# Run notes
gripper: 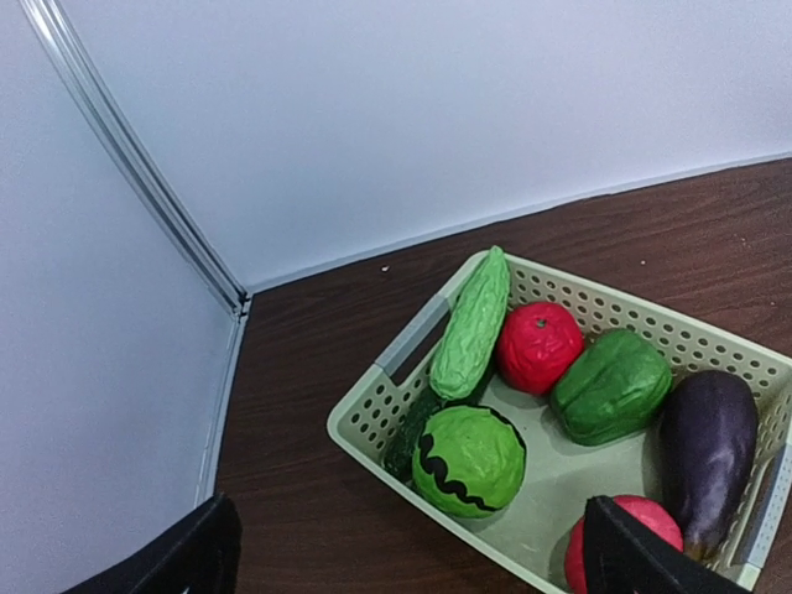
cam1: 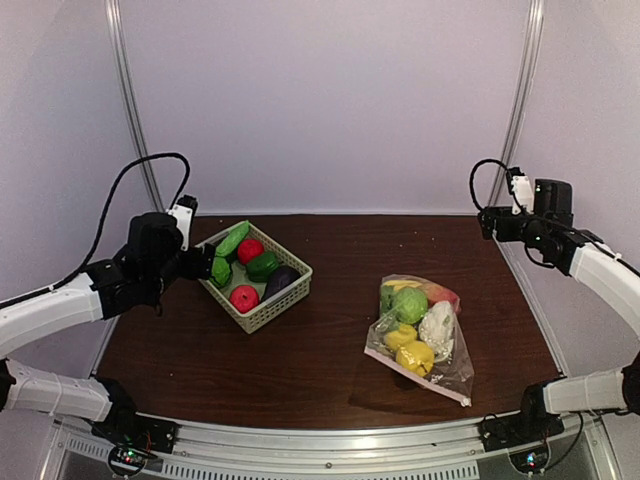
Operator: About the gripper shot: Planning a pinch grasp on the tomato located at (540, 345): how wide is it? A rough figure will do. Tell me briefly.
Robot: Somewhere near 6 cm.
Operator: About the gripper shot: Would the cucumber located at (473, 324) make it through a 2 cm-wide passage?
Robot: no
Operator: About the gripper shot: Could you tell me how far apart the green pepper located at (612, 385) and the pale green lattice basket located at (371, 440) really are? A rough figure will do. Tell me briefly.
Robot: Around 19 cm, point to point.
